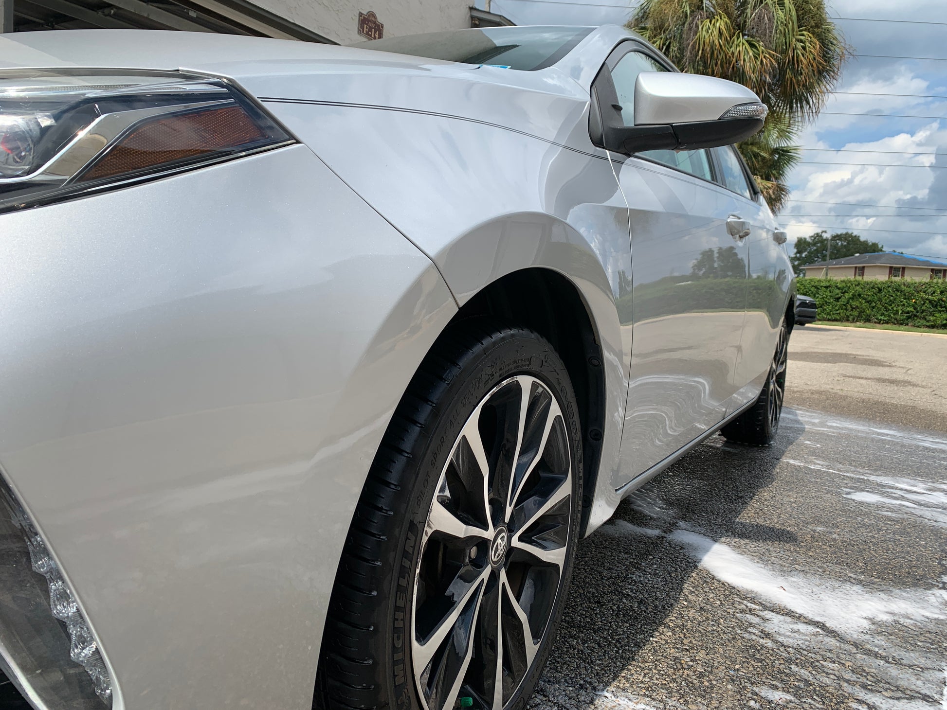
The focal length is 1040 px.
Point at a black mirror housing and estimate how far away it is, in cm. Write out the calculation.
Position in the image: (680, 134)
Edges: (604, 142), (761, 127)
Apparent span = √((761 − 604)² + (142 − 127)²) = 158 px
Real span ≈ 22.1 cm
Distance from the camera = focal length × real span / apparent span = 1040 × 22.1 / 158 = 145.5 cm
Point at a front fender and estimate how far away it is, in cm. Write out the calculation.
Position in the image: (494, 214)
Edges: (267, 104), (627, 324)
Apparent span = √((627 − 267)² + (324 − 104)²) = 422 px
Real span ≈ 45.5 cm
Distance from the camera = focal length × real span / apparent span = 1040 × 45.5 / 422 = 112.1 cm
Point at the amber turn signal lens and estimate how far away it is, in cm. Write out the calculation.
Position in the image: (178, 140)
Edges: (80, 178), (252, 119)
Apparent span = √((252 − 80)² + (178 − 119)²) = 182 px
Real span ≈ 16.2 cm
Distance from the camera = focal length × real span / apparent span = 1040 × 16.2 / 182 = 92.6 cm
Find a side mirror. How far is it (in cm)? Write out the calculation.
Position in the image: (685, 114)
Edges: (604, 127), (765, 106)
Apparent span = √((765 − 604)² + (127 − 106)²) = 162 px
Real span ≈ 22.4 cm
Distance from the camera = focal length × real span / apparent span = 1040 × 22.4 / 162 = 143.8 cm
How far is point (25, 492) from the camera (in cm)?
81.9
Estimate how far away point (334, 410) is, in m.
0.946
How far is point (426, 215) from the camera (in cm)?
102.5
